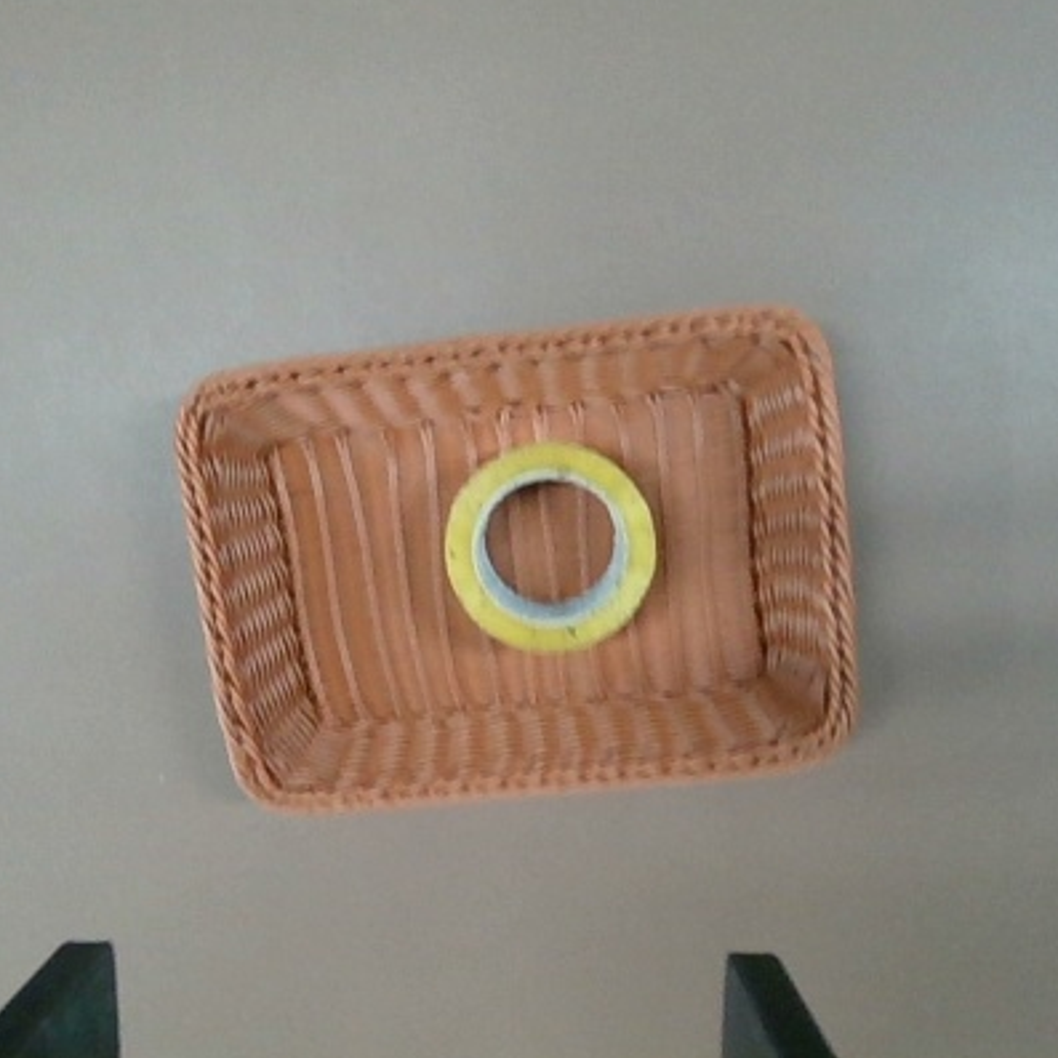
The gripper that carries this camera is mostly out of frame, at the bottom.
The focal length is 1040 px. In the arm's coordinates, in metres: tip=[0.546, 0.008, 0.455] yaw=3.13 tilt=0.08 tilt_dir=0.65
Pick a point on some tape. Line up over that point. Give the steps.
Tape: at (523, 622)
Going straight down, the gripper lands at: (513, 633)
Gap right in the image ≈ 0.005 m
Gap up in the image ≈ 0.006 m
Image right, in the arm's axes = (cos(yaw), sin(yaw)) = (cos(3.13), sin(3.13)) = (-1.000, 0.012)
Image up, in the arm's axes = (-sin(yaw), cos(yaw)) = (-0.012, -1.000)
Move = gap right · image right + gap up · image up = 0.005 · (-1.000, 0.012) + 0.006 · (-0.012, -1.000) = (-0.005, -0.006) m
Target = tip + move = (0.546, 0.008) + (-0.005, -0.006) = (0.541, 0.002) m
Distance to move = √((-0.005)² + (-0.006)²) = 0.008 m
Already lined up (within 0.02 m)? 0.008 < 0.02, so yes
